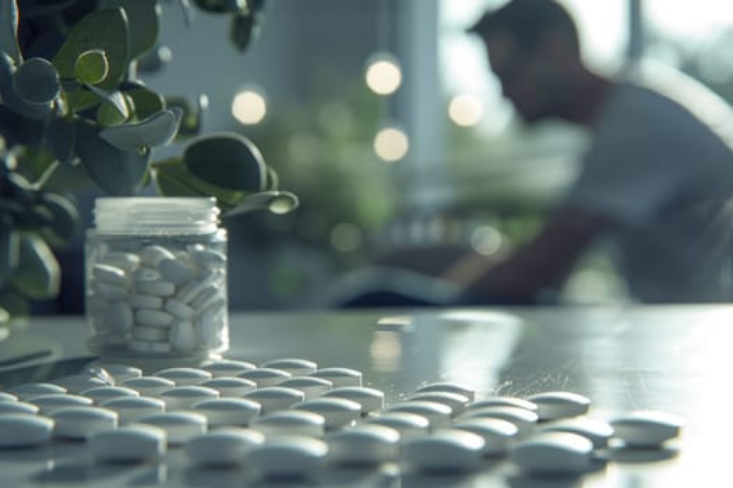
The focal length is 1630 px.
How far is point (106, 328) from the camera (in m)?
0.55
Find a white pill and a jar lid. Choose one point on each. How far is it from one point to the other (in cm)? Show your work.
White pill: at (444, 452), depth ~ 39.0 cm
Jar lid: at (155, 215), depth ~ 54.5 cm
Offset across the image ~ 10.7 cm
Depth offset = 54.5 - 39.0 = 15.5 cm
Distance = sqrt(offset across the image**2 + depth offset**2) = sqrt(10.7**2 + 15.5**2) = 18.8 cm
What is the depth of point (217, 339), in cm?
55.1
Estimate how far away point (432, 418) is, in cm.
42.3
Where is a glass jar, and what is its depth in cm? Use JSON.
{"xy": [157, 280], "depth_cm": 53.3}
